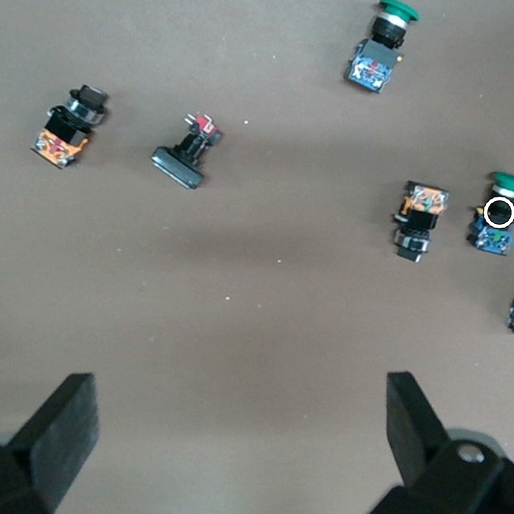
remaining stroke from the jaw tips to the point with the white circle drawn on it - 33cm
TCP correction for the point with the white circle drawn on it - Right: 24cm, then up: 2cm
